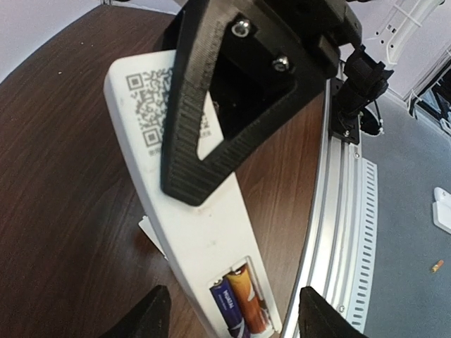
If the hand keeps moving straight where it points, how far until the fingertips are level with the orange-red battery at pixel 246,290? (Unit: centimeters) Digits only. 0.5
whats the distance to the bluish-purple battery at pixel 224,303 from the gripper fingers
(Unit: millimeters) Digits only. 5
